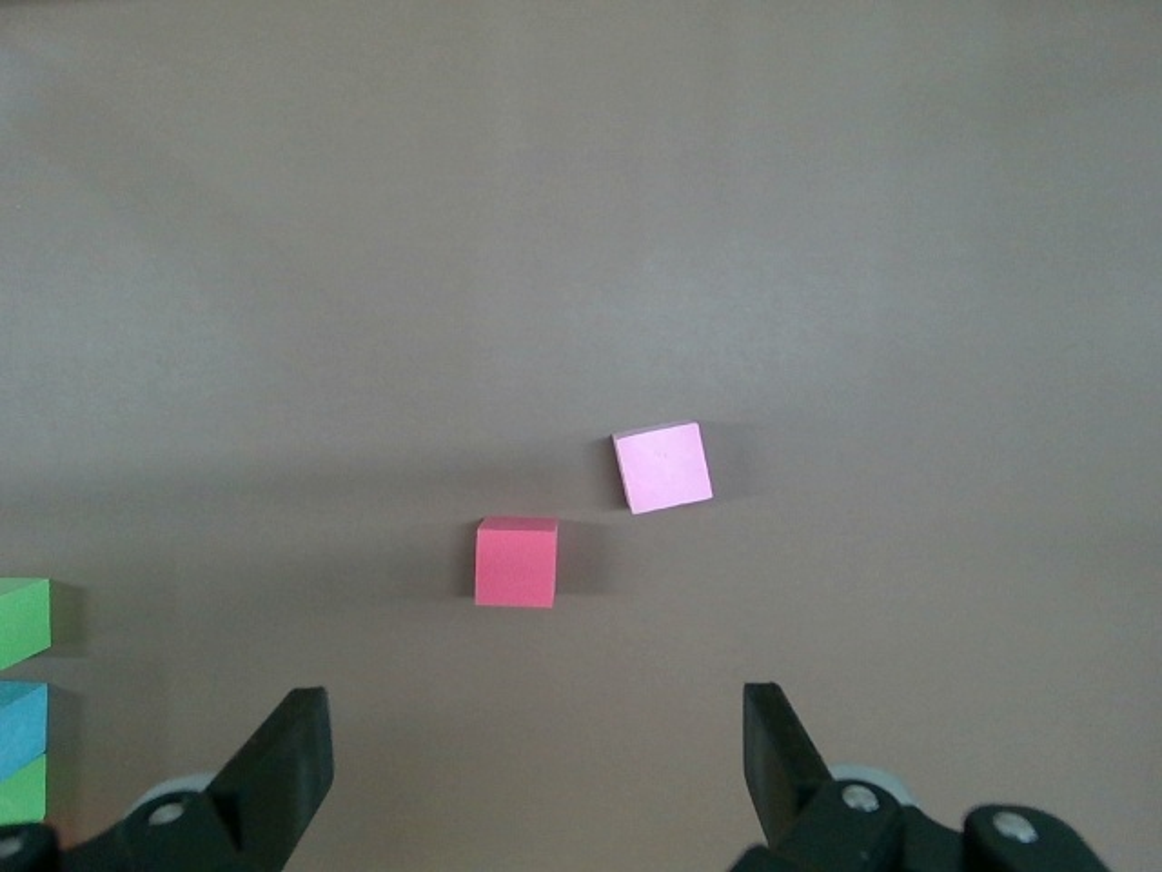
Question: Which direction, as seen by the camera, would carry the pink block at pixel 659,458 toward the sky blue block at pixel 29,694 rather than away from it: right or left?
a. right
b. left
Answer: b

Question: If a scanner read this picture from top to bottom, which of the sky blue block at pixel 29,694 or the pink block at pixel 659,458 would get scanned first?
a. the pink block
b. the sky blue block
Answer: a

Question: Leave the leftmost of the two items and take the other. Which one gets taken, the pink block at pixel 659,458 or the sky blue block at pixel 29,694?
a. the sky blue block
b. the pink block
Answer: b

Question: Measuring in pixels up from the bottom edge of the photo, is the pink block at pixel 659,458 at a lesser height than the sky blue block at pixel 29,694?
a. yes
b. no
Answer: b

